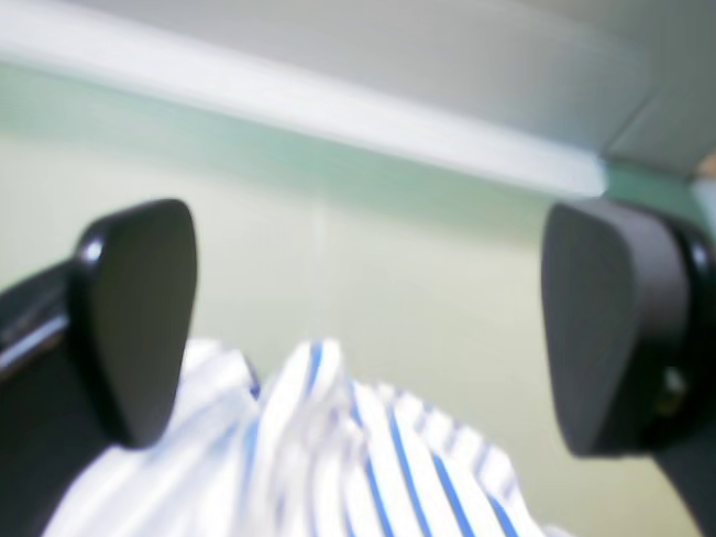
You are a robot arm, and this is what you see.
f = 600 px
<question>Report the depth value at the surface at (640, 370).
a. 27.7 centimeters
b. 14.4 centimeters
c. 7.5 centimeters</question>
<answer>c.</answer>
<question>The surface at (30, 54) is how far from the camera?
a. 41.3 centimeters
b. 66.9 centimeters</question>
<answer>a.</answer>
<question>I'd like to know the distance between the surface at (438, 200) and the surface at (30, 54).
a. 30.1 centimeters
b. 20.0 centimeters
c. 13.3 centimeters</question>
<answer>a.</answer>
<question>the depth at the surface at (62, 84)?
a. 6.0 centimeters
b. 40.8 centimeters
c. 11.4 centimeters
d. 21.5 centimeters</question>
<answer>b.</answer>
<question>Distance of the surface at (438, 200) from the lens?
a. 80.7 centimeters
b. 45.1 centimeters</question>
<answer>b.</answer>
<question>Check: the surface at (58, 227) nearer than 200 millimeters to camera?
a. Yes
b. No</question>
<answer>b.</answer>
